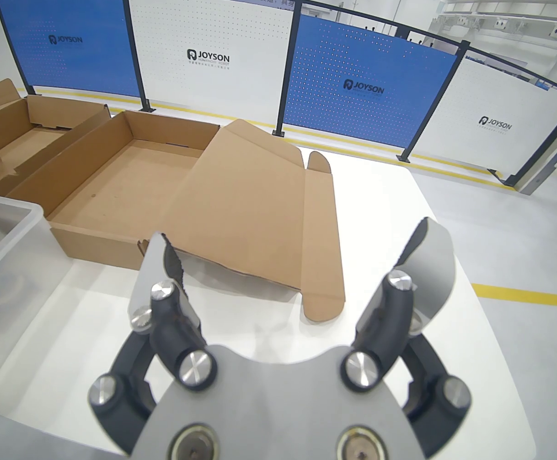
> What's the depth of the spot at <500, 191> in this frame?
224.6 centimetres.
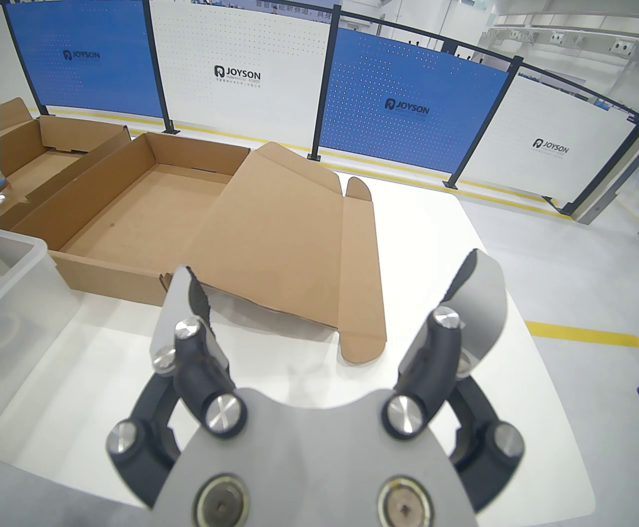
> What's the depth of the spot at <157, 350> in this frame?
8.0 centimetres.
